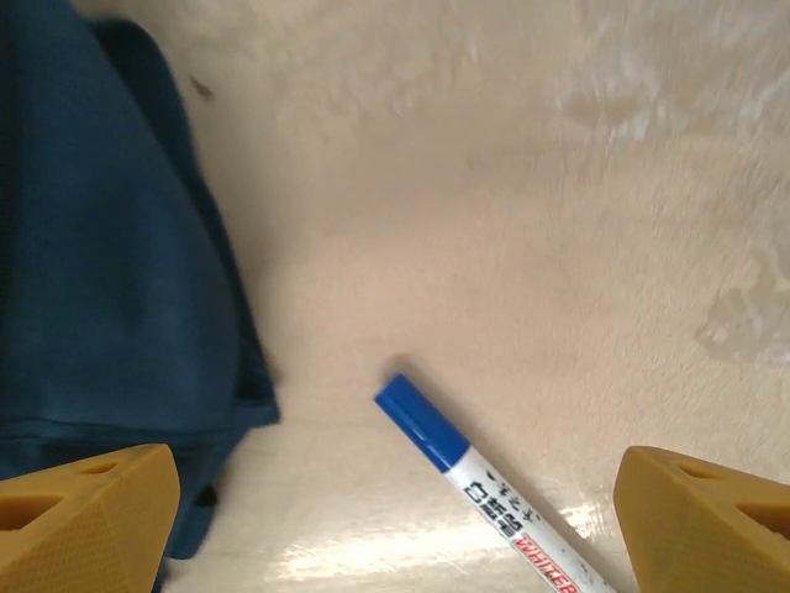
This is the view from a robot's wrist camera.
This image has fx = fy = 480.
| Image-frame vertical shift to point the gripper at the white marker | Down |
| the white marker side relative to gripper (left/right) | Right |
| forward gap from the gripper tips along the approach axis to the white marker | 1.6 inches |
